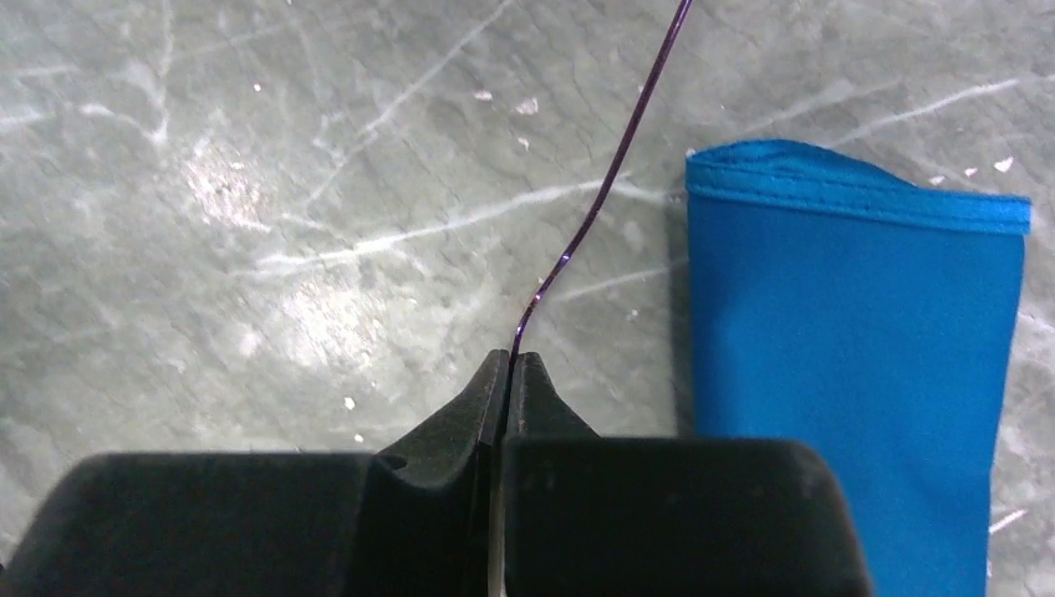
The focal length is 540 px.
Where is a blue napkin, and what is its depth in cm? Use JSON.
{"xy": [855, 266], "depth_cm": 13.4}
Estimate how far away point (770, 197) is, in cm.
13.0
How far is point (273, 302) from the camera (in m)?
0.16
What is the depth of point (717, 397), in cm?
14.5
